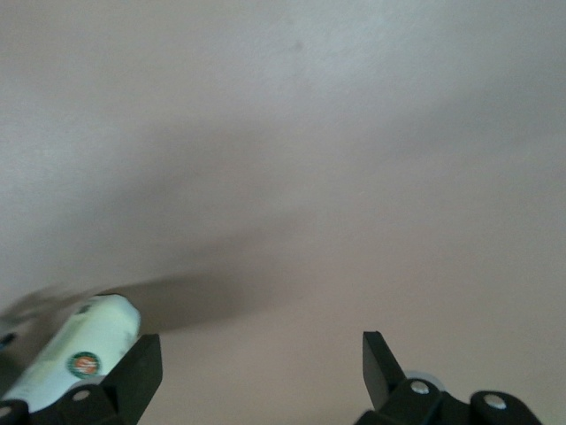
- fingertip-to-can lateral offset: 0.18 m to the left.
- gripper advance to level with the can: 0.17 m.
